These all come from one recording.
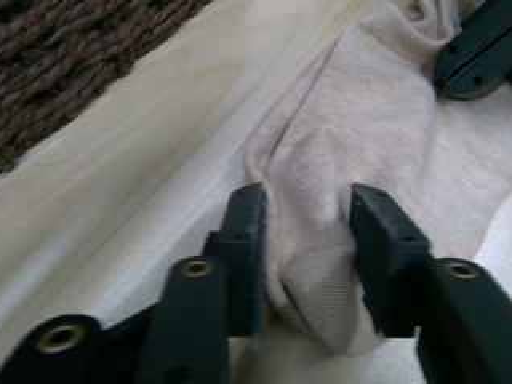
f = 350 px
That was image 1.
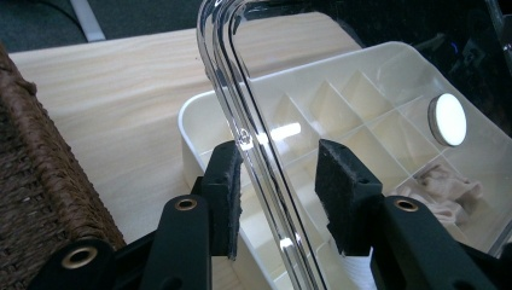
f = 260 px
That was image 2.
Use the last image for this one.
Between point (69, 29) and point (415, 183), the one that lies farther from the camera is point (69, 29).
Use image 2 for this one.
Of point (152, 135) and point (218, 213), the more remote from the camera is point (152, 135).
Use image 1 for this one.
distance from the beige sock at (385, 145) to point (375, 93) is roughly 2.2 centimeters
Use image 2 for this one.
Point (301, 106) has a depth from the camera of 27.9 centimeters.
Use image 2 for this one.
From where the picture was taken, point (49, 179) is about 9.3 centimeters away.
